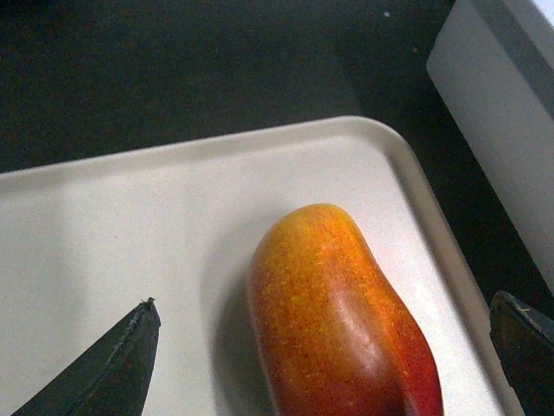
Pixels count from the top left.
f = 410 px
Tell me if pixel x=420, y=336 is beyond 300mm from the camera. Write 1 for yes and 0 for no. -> 0
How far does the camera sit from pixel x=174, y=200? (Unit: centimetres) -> 21.2cm
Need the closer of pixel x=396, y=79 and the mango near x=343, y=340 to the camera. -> the mango near x=343, y=340
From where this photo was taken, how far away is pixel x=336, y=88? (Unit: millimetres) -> 261mm
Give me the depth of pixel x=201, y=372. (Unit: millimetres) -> 173mm
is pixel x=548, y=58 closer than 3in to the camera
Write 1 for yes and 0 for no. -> 0
